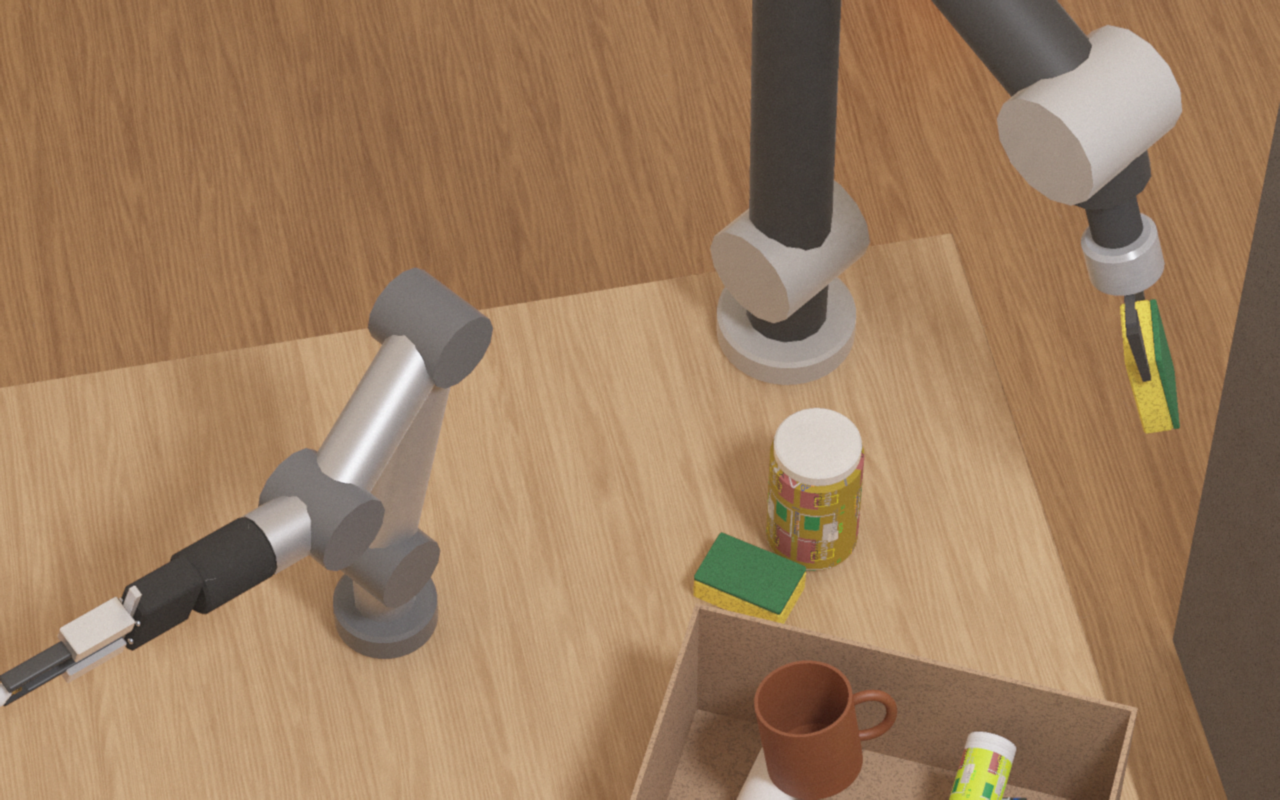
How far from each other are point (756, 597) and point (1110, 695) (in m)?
1.109

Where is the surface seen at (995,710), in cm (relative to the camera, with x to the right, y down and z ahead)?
(31.5, 27.5, 352.2)

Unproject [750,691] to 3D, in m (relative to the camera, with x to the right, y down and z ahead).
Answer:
(0.100, 0.265, 3.610)

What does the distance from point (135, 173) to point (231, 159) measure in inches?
4.96

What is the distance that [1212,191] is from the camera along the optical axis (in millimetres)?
5161

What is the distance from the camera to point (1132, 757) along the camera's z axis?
4646 millimetres

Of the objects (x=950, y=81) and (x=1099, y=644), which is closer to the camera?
(x=1099, y=644)

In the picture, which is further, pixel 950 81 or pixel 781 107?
pixel 950 81

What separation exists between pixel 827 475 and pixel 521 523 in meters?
0.327

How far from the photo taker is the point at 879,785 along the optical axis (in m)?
3.611

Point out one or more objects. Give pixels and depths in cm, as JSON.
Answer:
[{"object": "mug", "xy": [814, 728], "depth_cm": 355.1}]

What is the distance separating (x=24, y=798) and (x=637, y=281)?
1649 mm

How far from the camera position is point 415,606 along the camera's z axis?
368.9 cm

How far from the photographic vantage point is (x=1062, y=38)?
3.260 meters

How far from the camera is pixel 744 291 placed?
3817 mm

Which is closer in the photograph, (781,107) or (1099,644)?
(781,107)

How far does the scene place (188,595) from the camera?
331.3cm

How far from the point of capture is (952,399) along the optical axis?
12.722 ft
